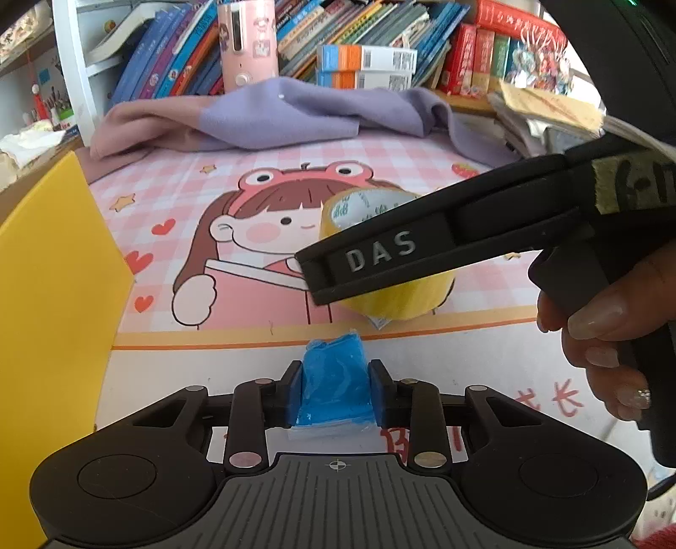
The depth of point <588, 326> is 7.4 centimetres.
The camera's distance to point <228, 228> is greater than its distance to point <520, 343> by 7.0 centimetres.
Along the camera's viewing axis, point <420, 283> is 16.1 centimetres out.
